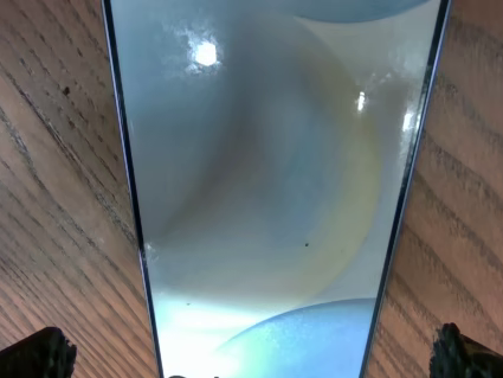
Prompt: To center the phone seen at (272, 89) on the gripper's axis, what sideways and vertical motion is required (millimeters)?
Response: You'd move 5 millimeters to the right and 59 millimeters up.

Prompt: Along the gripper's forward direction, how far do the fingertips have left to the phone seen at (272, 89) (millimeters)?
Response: Roughly 23 millimeters ahead of the tips.

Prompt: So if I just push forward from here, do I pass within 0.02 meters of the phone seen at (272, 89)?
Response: nope

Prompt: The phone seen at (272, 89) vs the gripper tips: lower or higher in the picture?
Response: In the picture, the phone seen at (272, 89) appears higher than the gripper tips.

